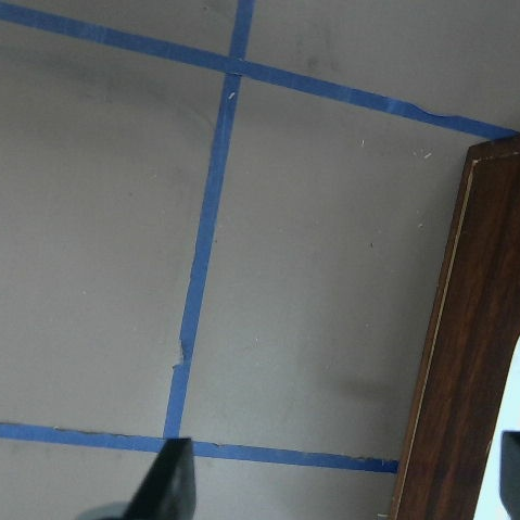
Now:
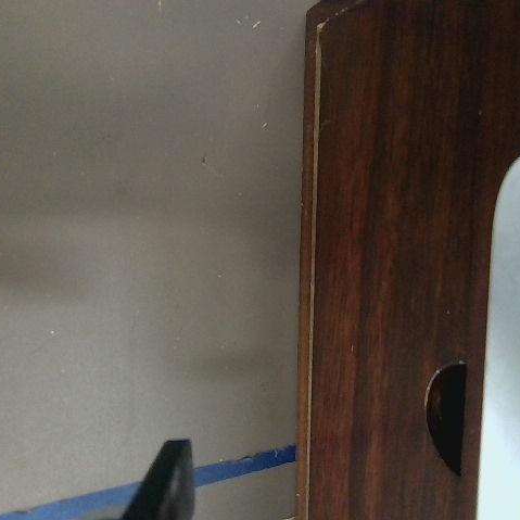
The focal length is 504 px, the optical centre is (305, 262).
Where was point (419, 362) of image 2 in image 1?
[489, 422]
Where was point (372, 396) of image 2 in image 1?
[455, 439]
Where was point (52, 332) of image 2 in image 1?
[257, 339]
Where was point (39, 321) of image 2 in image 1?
[251, 331]
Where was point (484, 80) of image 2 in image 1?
out of view
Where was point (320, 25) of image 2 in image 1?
[475, 161]
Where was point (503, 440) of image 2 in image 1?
[495, 473]
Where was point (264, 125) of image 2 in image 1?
[420, 225]
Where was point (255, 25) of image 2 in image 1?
[427, 156]
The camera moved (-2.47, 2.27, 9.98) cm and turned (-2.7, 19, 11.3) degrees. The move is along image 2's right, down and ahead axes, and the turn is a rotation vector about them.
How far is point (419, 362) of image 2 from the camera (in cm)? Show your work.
Match in image 1: (489, 422)
Lens distortion: small
Corrected for the turn = (489, 422) rotated by (2.7, -19, -11.3) degrees = (337, 366)
Disparity in x = 337 − 419 = -82 px
Pixels from centre = 337 − 305 = 32 px
Depth = (focal length × move right − pixels from centre × move ahead) ÷ disparity = (504 × (-2.47) − 32 × 9.98) ÷ (-82) = (-1244.88 − 319.36) ÷ (-82) = -1564.24 ÷ (-82) = 19.1 cm
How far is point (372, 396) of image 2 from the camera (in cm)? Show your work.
Match in image 1: (455, 439)
Lens distortion: small
Corrected for the turn = (455, 439) rotated by (2.7, -19, -11.3) degrees = (311, 390)
Disparity in x = 311 − 372 = -61 px
Pixels from centre = 311 − 305 = 6 px
Depth = (focal length × move right − pixels from centre × move ahead) ÷ disparity = (504 × (-2.47) − 6 × 9.98) ÷ (-61) = (-1244.88 − 59.88) ÷ (-61) = -1304.76 ÷ (-61) = 21.4 cm
